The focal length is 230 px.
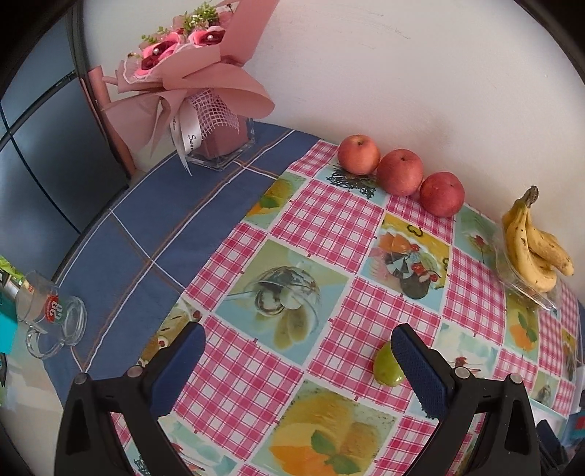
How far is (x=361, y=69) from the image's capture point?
0.894ft

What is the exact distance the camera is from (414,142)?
0.322m

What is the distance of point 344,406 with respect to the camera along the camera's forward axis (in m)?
0.188

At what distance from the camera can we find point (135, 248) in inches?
11.20

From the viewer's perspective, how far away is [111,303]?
0.781ft

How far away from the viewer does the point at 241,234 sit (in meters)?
0.294

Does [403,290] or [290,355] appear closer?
[290,355]

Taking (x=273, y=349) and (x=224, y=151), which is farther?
(x=224, y=151)

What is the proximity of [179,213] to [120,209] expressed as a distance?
0.523 feet

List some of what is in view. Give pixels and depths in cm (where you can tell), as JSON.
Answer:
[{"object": "glass vase", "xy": [225, 143]}, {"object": "green fruit", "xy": [386, 366], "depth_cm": 18.1}, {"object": "glass mug", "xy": [48, 315]}]

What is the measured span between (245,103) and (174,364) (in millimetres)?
255

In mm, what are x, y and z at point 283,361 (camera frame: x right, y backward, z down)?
(-13, -214, 107)

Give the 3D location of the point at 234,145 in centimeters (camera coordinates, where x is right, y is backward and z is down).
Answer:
(-11.6, -37.1, -20.8)

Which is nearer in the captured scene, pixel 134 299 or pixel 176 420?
pixel 176 420

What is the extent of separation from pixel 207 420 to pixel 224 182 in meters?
0.346

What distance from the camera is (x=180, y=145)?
0.947ft

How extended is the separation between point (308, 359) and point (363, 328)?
6.9cm

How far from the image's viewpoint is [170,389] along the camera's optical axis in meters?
0.066
